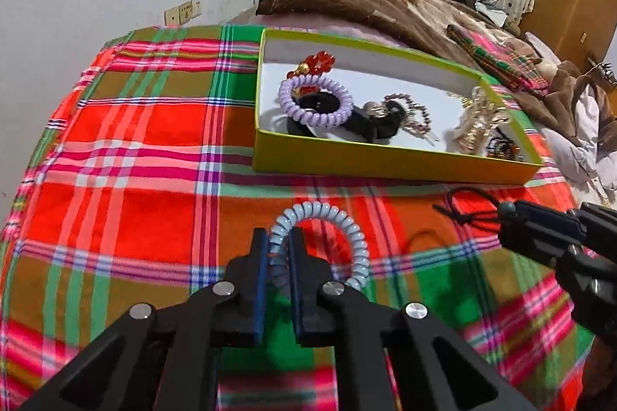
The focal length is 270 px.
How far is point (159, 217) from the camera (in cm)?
13.7
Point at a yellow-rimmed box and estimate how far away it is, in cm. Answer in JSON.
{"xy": [369, 68], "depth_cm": 26.3}
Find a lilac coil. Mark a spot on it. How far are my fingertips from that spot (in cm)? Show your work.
Where the fingertips would meet: pixel (275, 236), depth: about 13.1 cm
Lilac coil: pixel (306, 116), depth: about 16.5 cm
Ahead = object depth - fingertip depth = 16.5 - 13.1 = 3.4 cm
Right of the fingertips: about 1.9 cm
Down from the fingertips: about -6.5 cm
Distance = sqrt(ahead^2 + right^2 + down^2) = sqrt(3.4^2 + 1.9^2 + (-6.5)^2) = 7.6 cm
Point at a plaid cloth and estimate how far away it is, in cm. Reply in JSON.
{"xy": [140, 193], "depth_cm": 14.3}
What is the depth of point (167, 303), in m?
0.109
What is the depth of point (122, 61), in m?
0.233
